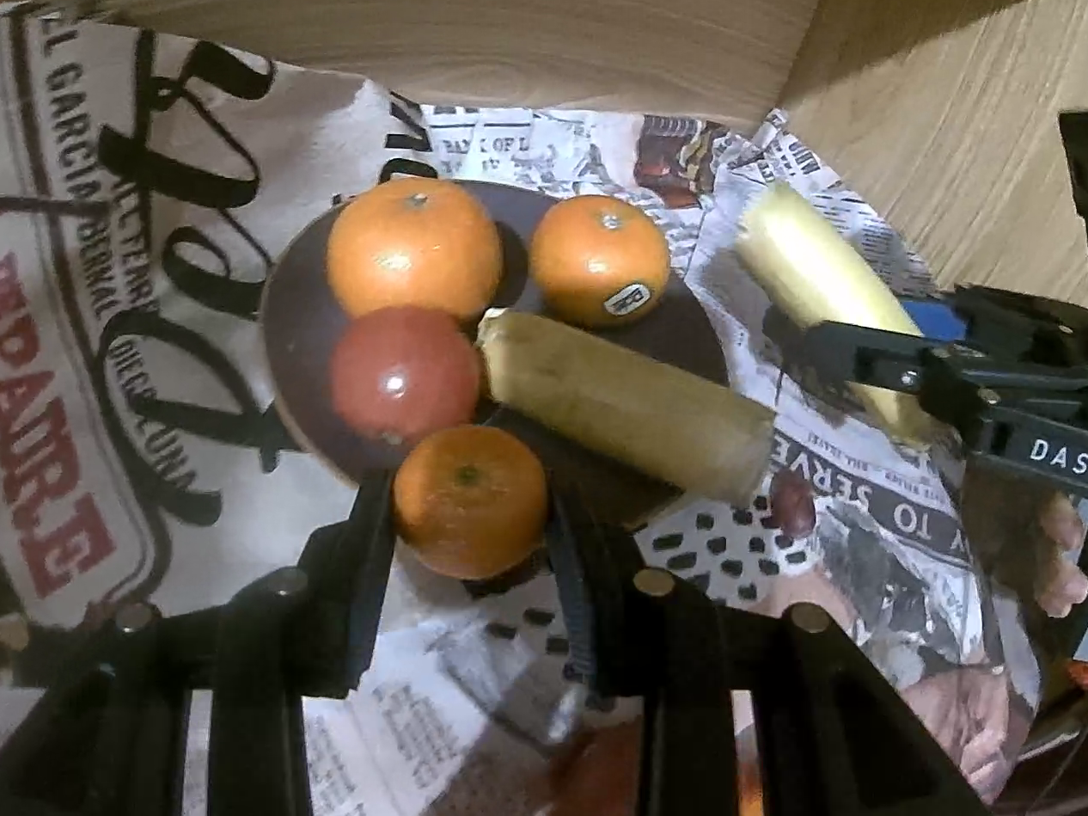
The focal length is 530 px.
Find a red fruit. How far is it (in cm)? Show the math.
Position in the image: (403, 369)
Edge pixels: (330, 376), (480, 376)
Size in pixels = 480 − 330 = 150 px
Real size ≈ 4.5 cm
Depth = focal length × real size / size in pixels = 530 × 4.5 / 150 = 15.9 cm
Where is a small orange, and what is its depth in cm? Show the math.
Position in the image: (470, 493)
Edge pixels: (393, 502), (547, 502)
Size in pixels = 547 − 393 = 154 px
Real size ≈ 3.2 cm
Depth = focal length × real size / size in pixels = 530 × 3.2 / 154 = 11.0 cm
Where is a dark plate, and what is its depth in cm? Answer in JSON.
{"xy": [302, 318], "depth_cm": 19.5}
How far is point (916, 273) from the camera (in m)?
0.293
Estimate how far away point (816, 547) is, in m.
0.178
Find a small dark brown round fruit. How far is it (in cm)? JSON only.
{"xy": [790, 493], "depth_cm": 18.7}
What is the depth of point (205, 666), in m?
0.062
